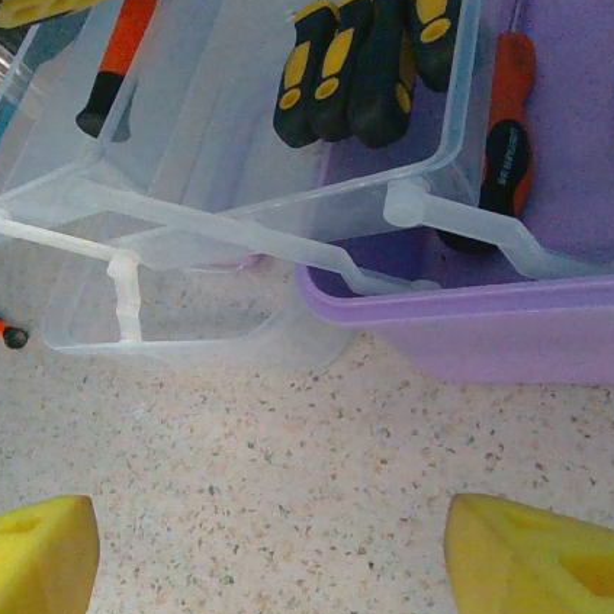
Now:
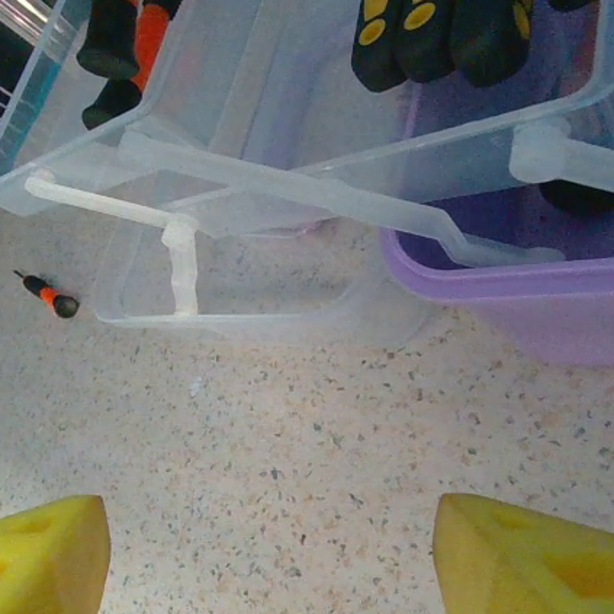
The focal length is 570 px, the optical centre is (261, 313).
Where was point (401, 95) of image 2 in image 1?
[315, 151]
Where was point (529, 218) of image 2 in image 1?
[431, 257]
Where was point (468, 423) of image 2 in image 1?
[380, 436]
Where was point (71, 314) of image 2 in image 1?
[21, 345]
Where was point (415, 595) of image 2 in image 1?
[334, 592]
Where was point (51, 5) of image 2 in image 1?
[12, 50]
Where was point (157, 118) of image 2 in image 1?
[104, 166]
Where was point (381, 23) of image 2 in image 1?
[297, 92]
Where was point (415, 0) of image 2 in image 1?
[324, 75]
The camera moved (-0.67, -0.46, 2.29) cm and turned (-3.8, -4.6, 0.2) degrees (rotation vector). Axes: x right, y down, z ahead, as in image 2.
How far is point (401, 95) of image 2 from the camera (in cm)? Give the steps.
In image 1: (315, 151)
Lens distortion: small
Corrected for the turn = (315, 151) rotated by (3.8, 4.6, -0.2) degrees = (363, 107)
Disparity in x = 363 − 401 = -38 px
Pixels from centre = 363 − 261 = 102 px
Depth = (focal length × move right − pixels from centre × move ahead) / disparity = (570 × (-0.67) − 102 × 2.29) / (-38) = (-381.9 − 233.58) / (-38) = -615.48 / (-38) = 16.2 cm
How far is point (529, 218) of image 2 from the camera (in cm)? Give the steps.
In image 1: (431, 257)
Lens distortion: small
Corrected for the turn = (431, 257) rotated by (3.8, 4.6, -0.2) degrees = (484, 216)
Disparity in x = 484 − 529 = -45 px
Pixels from centre = 484 − 261 = 223 px
Depth = (focal length × move right − pixels from centre × move ahead) / disparity = (570 × (-0.67) − 223 × 2.29) / (-45) = (-381.9 − 510.67) / (-45) = -892.57 / (-45) = 19.8 cm
